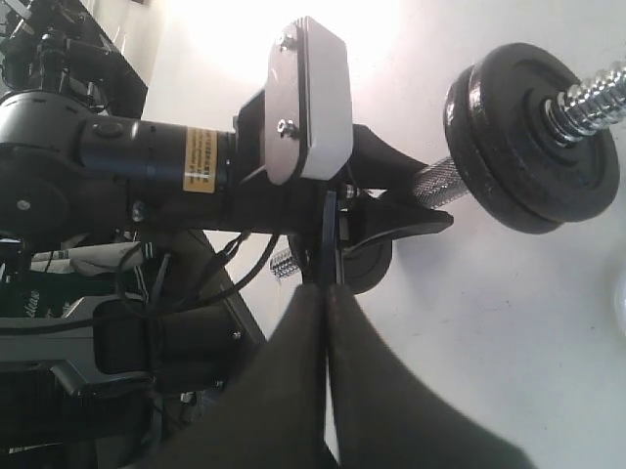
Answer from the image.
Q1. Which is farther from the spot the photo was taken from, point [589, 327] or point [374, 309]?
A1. point [374, 309]

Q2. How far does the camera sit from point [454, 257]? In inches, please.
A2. 13.4

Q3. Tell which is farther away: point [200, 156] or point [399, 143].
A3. point [399, 143]

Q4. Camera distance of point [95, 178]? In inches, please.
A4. 9.4

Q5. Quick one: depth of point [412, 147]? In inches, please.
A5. 15.1

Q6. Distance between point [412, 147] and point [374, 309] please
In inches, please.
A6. 5.4

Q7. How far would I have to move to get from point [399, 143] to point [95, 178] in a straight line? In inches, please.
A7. 9.5

